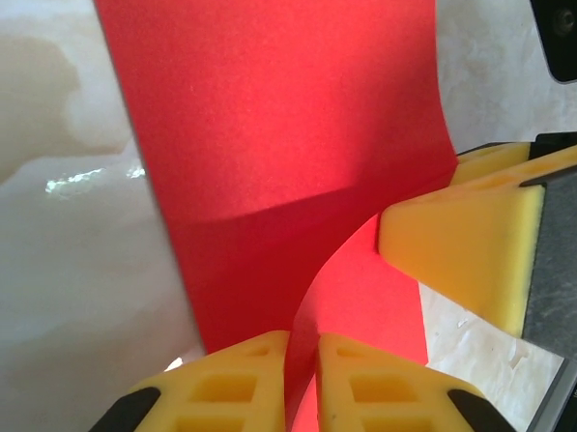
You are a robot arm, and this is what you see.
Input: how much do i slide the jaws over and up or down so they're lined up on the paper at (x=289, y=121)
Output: That's 0.5 cm to the left and 4.6 cm up.
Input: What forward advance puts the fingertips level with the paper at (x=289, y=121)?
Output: 4.3 cm from the fingertips.
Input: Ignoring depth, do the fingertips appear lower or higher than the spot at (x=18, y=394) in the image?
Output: The fingertips are higher in the image.
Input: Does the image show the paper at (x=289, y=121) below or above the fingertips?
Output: The paper at (x=289, y=121) appears above the fingertips in the image.
